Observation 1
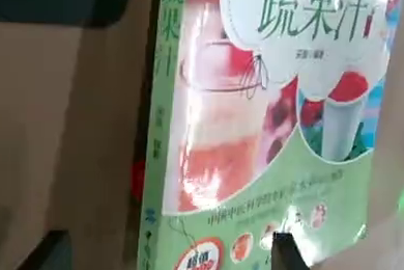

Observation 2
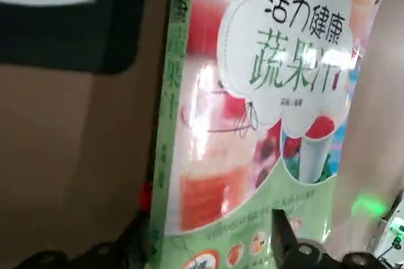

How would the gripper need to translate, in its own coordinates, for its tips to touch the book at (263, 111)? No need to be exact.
Right 3 centimeters, up 6 centimeters and forward 1 centimeter
